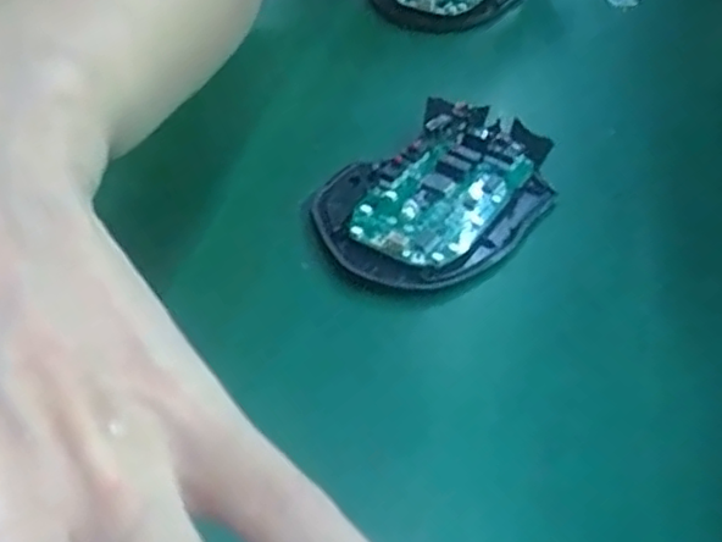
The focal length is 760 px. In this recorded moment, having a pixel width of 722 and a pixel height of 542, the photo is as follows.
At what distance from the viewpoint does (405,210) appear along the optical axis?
282mm

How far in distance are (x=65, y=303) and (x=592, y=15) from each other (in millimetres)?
467

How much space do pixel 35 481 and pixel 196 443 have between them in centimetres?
2.5

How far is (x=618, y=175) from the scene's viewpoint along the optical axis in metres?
0.645

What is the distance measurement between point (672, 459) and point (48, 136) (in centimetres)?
56.6

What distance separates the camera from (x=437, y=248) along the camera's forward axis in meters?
0.267

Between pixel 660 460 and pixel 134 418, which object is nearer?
pixel 134 418

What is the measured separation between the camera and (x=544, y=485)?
2.148 feet

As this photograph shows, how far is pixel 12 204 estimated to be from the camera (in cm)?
13.2

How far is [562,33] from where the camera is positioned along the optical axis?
1.865 ft

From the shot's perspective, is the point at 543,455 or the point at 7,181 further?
the point at 543,455

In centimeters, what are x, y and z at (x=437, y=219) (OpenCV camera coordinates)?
(2.8, -1.9, 28.0)

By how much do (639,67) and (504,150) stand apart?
253 mm

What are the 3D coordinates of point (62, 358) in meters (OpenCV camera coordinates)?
(-0.048, 0.014, 0.124)

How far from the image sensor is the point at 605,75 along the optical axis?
564 mm

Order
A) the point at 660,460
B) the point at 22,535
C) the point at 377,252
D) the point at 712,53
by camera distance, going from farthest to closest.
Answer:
the point at 660,460
the point at 712,53
the point at 377,252
the point at 22,535

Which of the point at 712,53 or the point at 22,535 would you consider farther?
the point at 712,53

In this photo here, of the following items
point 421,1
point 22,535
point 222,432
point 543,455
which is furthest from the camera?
point 543,455

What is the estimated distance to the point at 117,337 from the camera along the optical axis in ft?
0.430

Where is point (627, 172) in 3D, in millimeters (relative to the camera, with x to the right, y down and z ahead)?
(223, -82, 630)

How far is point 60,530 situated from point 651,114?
0.505 meters

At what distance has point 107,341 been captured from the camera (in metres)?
0.130

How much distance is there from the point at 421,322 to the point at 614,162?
0.781ft
